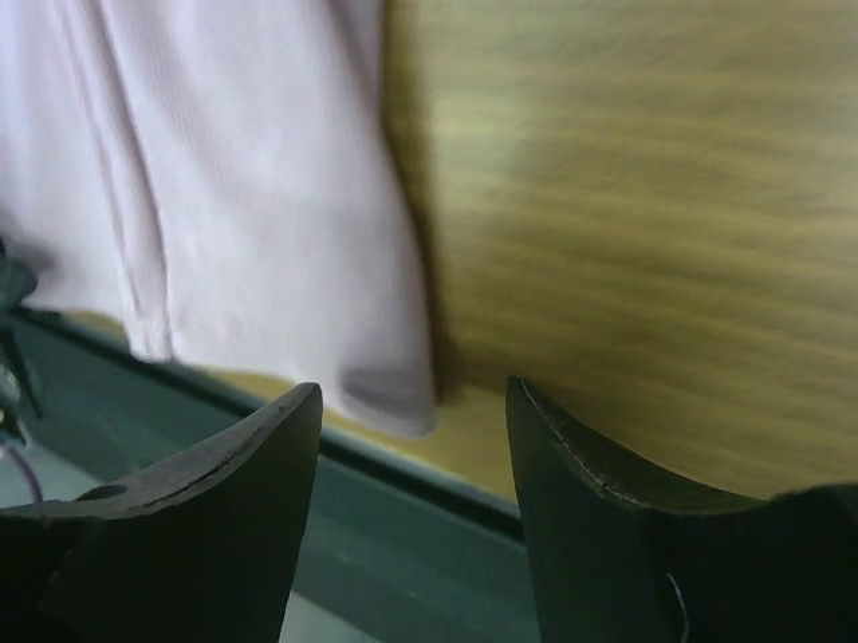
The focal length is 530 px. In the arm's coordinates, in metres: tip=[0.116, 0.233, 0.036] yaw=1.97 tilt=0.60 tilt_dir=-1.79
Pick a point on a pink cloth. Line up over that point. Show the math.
Pink cloth: at (201, 194)
Going straight down, the gripper lands at: (424, 382)
Gap right in the picture ≈ -0.074 m
Gap up in the picture ≈ 0.046 m
Picture right, in the arm's axes = (cos(yaw), sin(yaw)) = (cos(1.97), sin(1.97)) = (-0.389, 0.921)
Picture up, in the arm's axes = (-sin(yaw), cos(yaw)) = (-0.921, -0.389)
Move = gap right × picture right + gap up × picture up = -0.074 × (-0.389, 0.921) + 0.046 × (-0.921, -0.389) = (-0.014, -0.086) m
Target = tip + move = (0.116, 0.233) + (-0.014, -0.086) = (0.102, 0.147) m
Length of the move = √((-0.014)² + (-0.086)²) = 0.087 m
Lined up before the move (within 0.02 m)? 0.087 ≥ 0.02, so no
